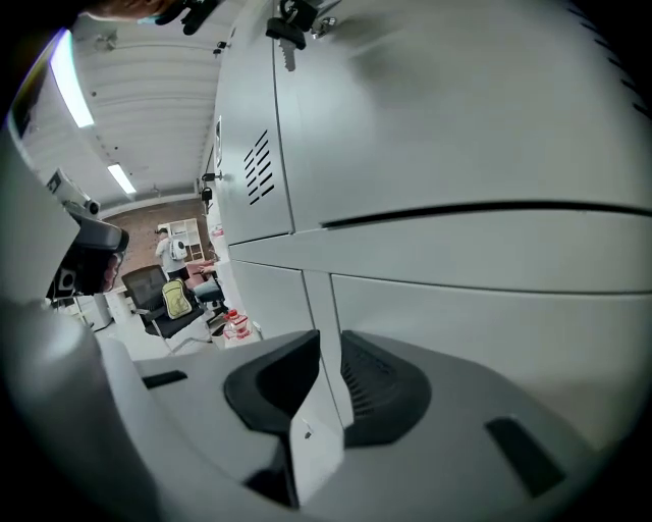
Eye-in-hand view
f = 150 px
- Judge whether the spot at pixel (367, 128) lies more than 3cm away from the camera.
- Yes
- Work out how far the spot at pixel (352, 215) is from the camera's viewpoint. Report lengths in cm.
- 7.8cm
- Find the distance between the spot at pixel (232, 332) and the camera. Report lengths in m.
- 0.749m
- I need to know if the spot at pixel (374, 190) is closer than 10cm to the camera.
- Yes
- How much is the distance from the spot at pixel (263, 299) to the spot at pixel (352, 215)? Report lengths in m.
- 0.194m
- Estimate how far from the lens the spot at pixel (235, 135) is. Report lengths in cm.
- 16.2cm
